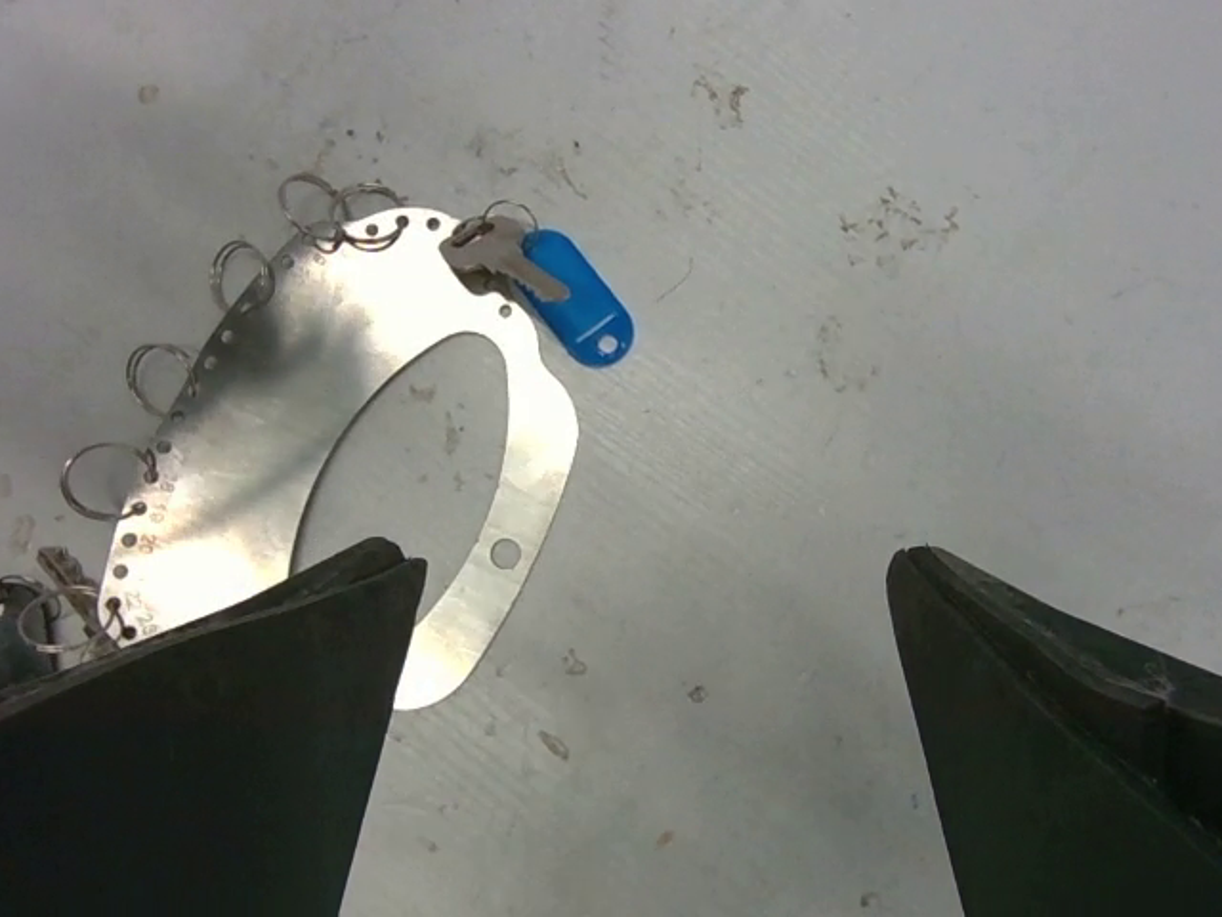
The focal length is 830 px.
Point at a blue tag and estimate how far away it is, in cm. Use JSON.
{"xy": [590, 323], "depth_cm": 25.5}
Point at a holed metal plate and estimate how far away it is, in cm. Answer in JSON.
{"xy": [298, 358], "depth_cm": 25.7}
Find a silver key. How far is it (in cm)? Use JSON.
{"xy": [484, 243], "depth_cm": 26.1}
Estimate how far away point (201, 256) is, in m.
0.26
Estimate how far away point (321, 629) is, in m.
0.11
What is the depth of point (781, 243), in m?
0.26
